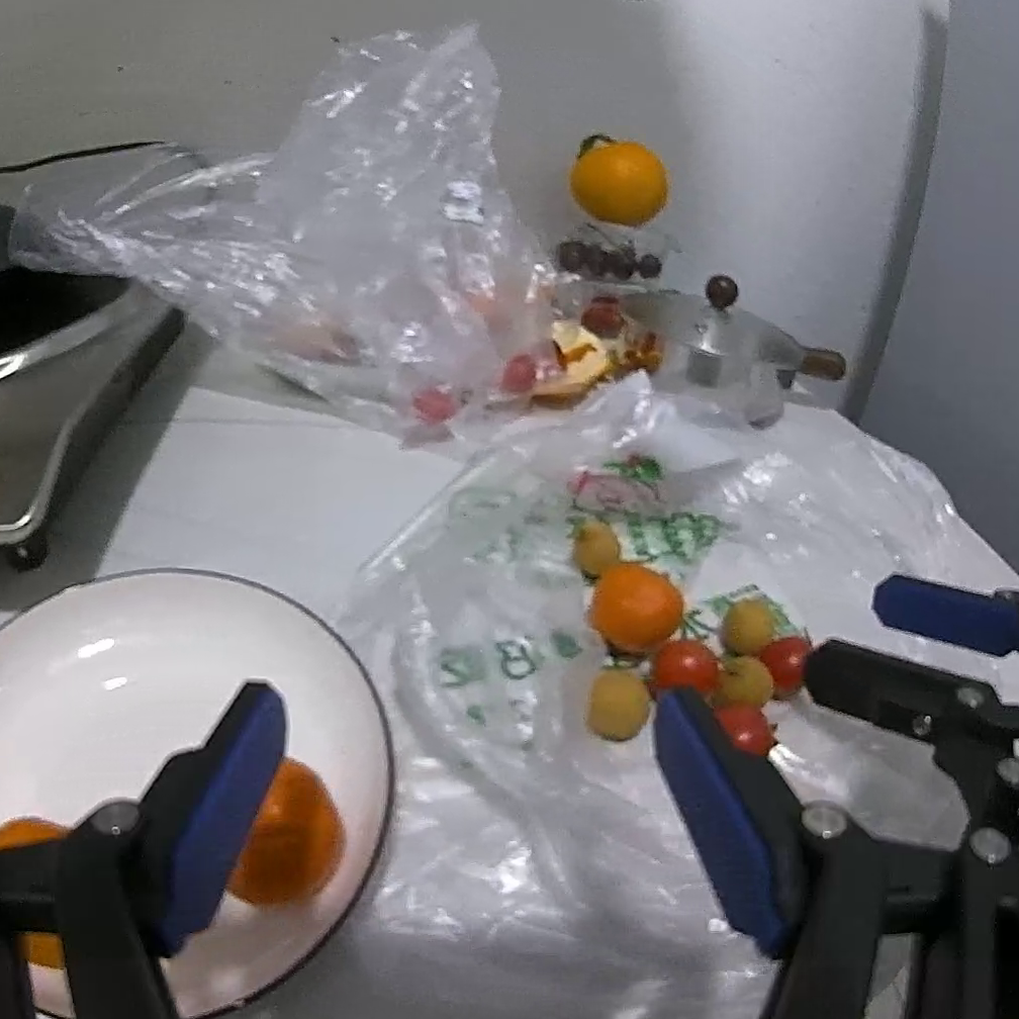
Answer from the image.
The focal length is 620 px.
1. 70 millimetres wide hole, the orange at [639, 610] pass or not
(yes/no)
yes
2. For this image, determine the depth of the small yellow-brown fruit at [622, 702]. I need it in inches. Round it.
approx. 8 inches
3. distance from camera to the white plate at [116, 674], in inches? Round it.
approx. 8 inches
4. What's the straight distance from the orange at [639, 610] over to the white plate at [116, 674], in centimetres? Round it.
approx. 21 centimetres
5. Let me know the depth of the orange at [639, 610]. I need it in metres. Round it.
approx. 0.24 metres
